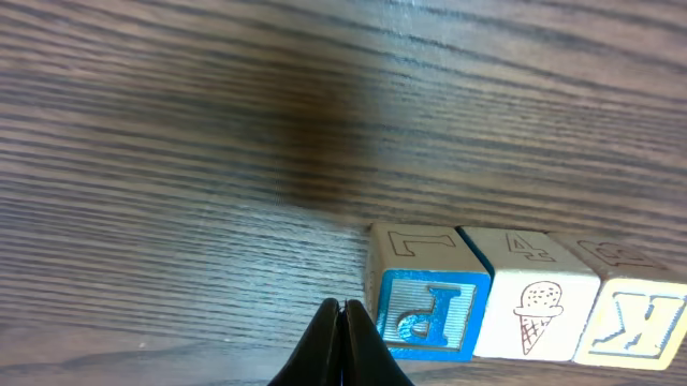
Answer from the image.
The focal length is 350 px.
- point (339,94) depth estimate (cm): 10.6
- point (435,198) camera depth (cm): 11.7
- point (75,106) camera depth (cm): 10.5
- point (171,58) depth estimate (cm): 10.1
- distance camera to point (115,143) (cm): 10.9
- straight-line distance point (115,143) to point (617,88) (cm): 15.8
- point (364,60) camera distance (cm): 10.3
